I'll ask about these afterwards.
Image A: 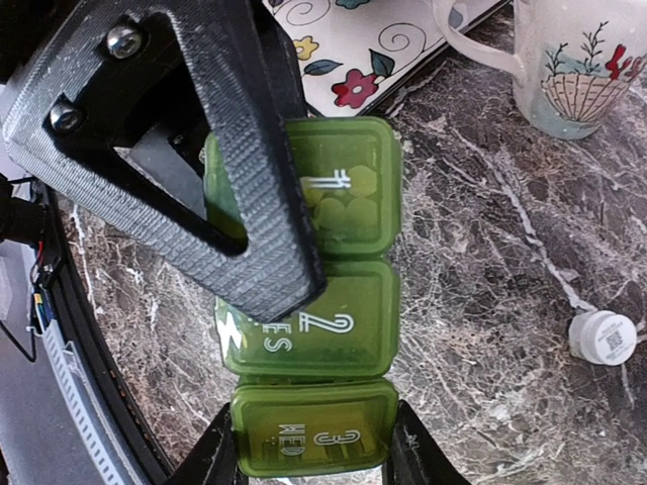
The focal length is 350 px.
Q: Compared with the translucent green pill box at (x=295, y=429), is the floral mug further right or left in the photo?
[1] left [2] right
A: [2]
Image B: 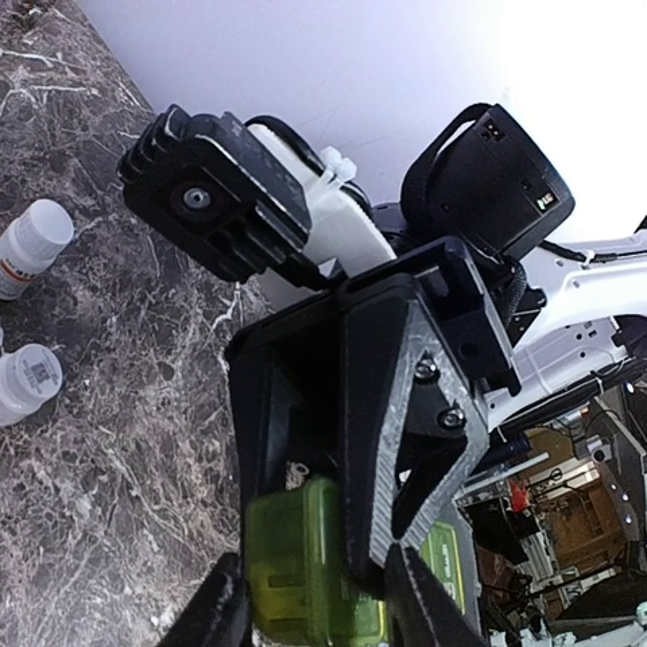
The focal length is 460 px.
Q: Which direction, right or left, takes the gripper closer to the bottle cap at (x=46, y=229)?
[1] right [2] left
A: [2]
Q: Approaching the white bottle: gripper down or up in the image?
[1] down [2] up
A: [2]
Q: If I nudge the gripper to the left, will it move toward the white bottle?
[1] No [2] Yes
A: [2]
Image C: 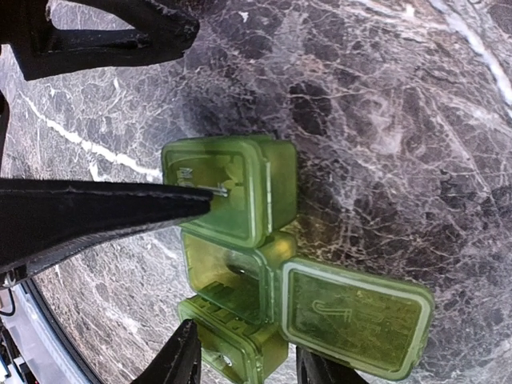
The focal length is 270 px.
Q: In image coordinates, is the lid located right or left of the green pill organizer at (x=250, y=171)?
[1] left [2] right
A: [2]
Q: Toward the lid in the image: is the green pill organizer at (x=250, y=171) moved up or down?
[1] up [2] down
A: [2]
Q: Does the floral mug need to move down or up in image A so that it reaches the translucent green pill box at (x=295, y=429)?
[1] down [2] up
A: [1]
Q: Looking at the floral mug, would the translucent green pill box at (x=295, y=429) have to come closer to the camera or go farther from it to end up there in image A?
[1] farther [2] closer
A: [1]
